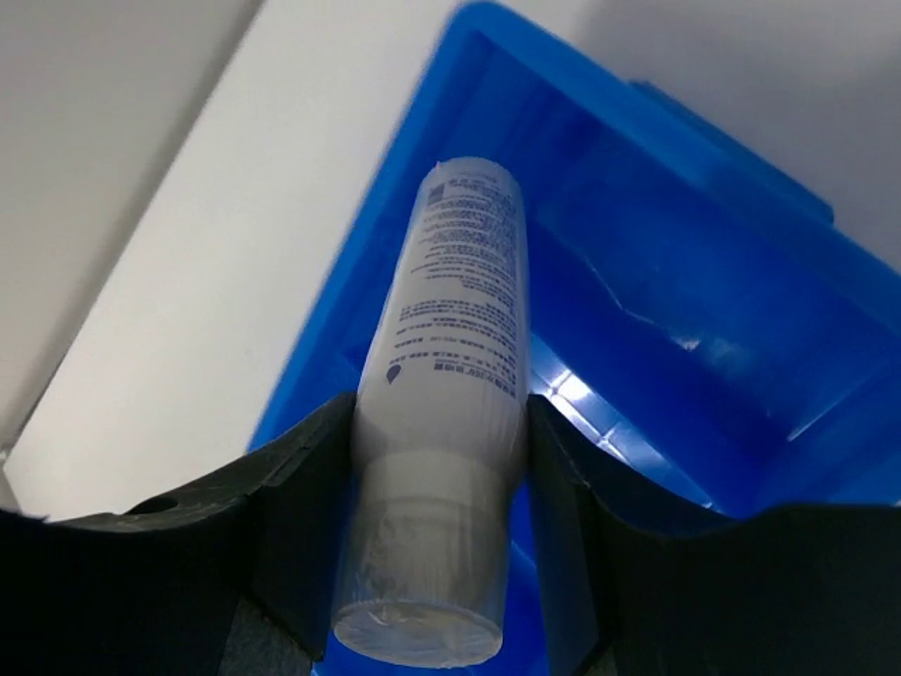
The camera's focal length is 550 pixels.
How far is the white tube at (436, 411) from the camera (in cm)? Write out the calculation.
True size ≈ 4.0 cm
Endpoints: (356, 401), (525, 422)
Size in pixels = sqrt((525 - 356)^2 + (422 - 401)^2) = 170 px
Depth = focal length * true size / size in pixels = 550 * 4.0 / 170 = 12.9 cm
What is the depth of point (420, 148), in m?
0.22
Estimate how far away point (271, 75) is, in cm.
35.5
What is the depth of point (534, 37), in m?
0.18
